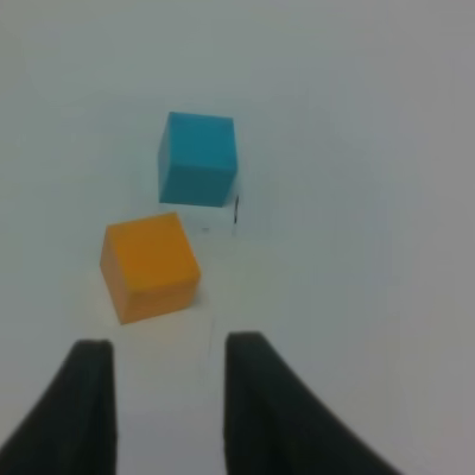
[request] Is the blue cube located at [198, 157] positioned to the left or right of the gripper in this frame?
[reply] right
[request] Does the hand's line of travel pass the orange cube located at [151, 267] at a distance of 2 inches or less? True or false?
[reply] false
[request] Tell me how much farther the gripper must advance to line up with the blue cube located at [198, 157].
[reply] 29.3 centimeters
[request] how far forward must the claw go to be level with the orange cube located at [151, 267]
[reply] 22.6 centimeters
